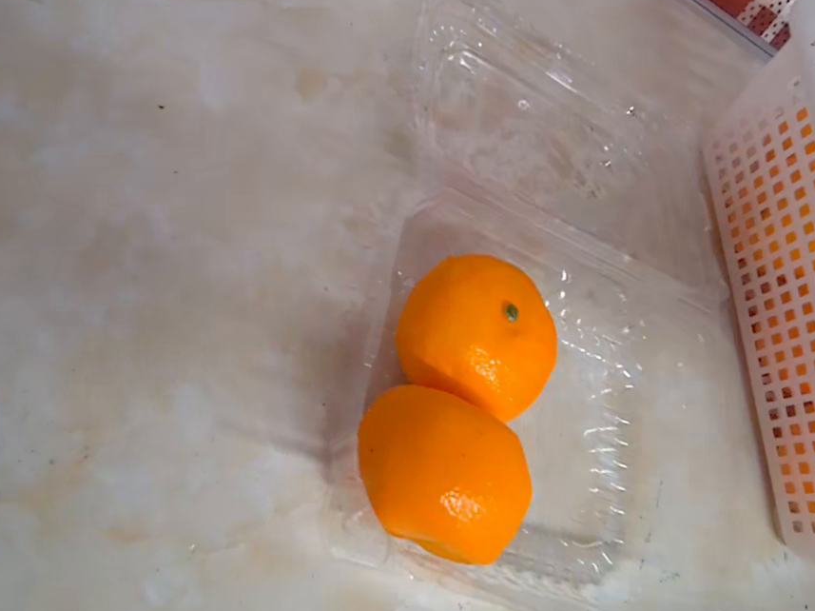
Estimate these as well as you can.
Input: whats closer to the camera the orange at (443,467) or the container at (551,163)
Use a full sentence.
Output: Of the orange at (443,467) and the container at (551,163), the shallower in depth is the orange.
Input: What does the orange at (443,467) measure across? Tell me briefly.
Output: Edge to edge, the orange at (443,467) spans 7.4cm.
